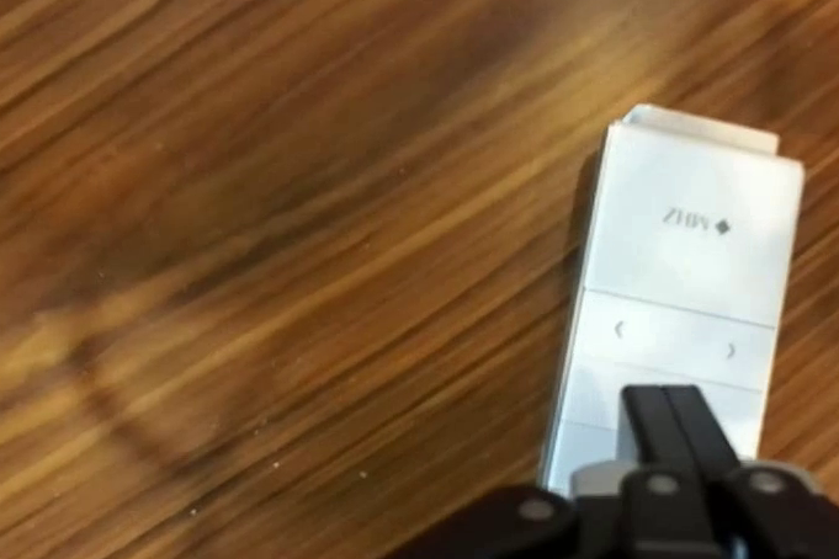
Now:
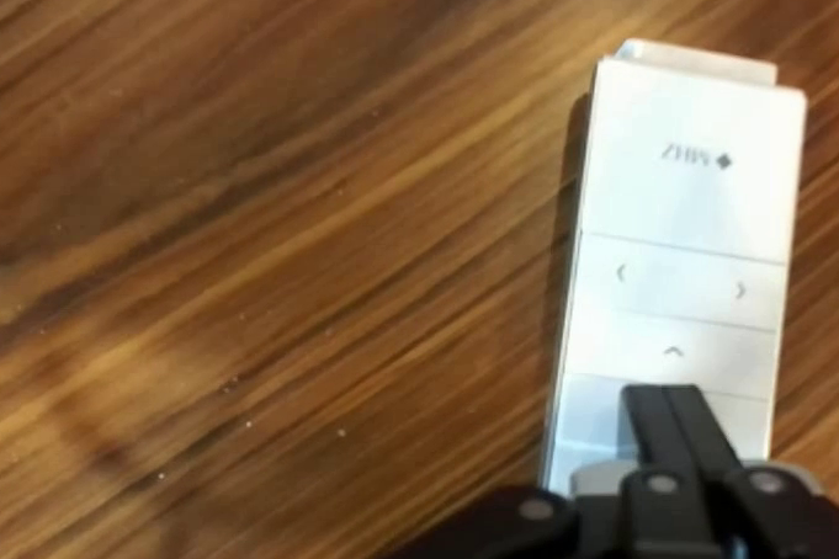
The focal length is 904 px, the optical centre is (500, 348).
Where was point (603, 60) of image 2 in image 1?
[613, 126]
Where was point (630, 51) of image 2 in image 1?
[638, 117]
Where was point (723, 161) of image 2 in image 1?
[722, 227]
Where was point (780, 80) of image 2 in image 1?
[781, 150]
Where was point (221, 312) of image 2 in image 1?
[252, 358]
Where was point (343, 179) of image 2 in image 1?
[370, 233]
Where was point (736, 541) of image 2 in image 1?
on the gripper
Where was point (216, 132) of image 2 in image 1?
[251, 186]
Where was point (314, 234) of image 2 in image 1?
[342, 285]
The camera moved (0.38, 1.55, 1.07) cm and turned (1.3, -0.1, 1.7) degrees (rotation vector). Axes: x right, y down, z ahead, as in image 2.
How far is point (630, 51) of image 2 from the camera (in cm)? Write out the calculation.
Match in image 1: (638, 117)
Lens distortion: small
Without the rotation = (638, 117) rotated by (-1.3, 0.1, -1.7) degrees = (632, 135)
Shift in y = 135 - 51 = 84 px
Pixels from centre = 135 - 348 = -213 px
Depth = (focal length · move down - pixels from centre · move ahead) / shift = (904 · 1.55 - (-213) · 1.07) / 84 = (1401.2 - (-227.91)) / 84 = 1629.11 / 84 = 19.4 cm
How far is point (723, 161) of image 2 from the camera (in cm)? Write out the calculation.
Match in image 1: (722, 227)
Lens distortion: small
Without the rotation = (722, 227) rotated by (-1.3, 0.1, -1.7) degrees = (720, 241)
Shift in y = 241 - 161 = 80 px
Pixels from centre = 241 - 348 = -107 px
Depth = (focal length · move down - pixels from centre · move ahead) / shift = (904 · 1.55 - (-107) · 1.07) / 80 = (1401.2 - (-114.49)) / 80 = 1515.69 / 80 = 18.9 cm
